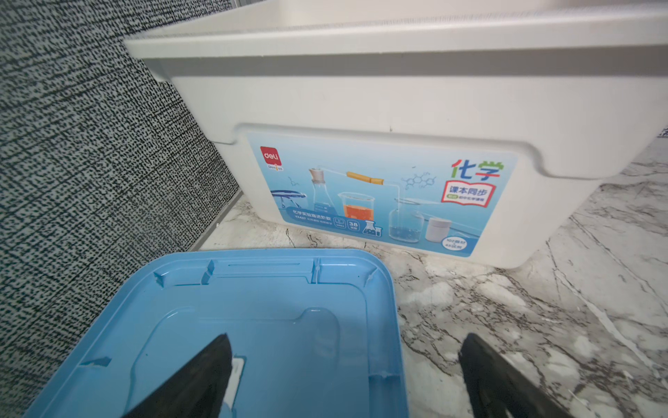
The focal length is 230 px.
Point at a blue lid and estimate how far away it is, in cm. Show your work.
Pixel: (302, 308)
Edge pixels: (86, 333), (398, 333)
Span in pixels = 398 − 86 = 312 px
Actual span ≈ 24.6 cm
Distance from the camera = focal length × actual span ÷ span in pixels = 230 × 24.6 ÷ 312 = 18.1 cm
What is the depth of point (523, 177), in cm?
13.5
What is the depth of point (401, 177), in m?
0.16
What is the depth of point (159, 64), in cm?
15.3
